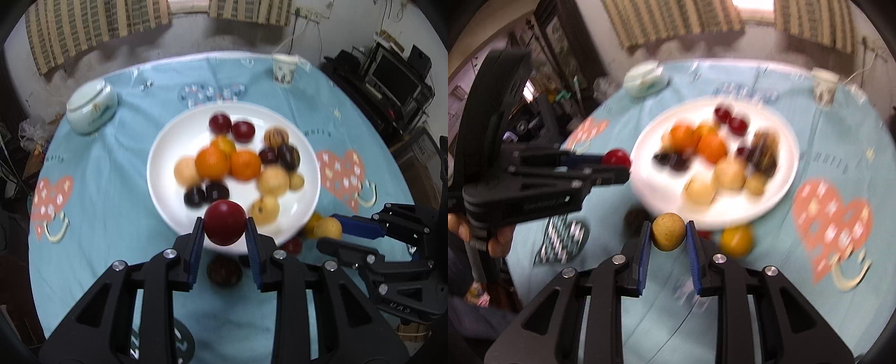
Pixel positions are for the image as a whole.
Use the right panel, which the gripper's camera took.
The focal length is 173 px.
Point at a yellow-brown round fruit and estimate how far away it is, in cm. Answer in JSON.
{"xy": [668, 231], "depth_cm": 10.9}
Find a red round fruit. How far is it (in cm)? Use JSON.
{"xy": [616, 158], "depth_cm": 16.1}
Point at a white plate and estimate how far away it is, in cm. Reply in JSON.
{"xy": [784, 179], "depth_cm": 17.7}
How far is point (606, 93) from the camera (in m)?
1.041
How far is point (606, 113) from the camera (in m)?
0.465
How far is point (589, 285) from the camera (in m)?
0.061
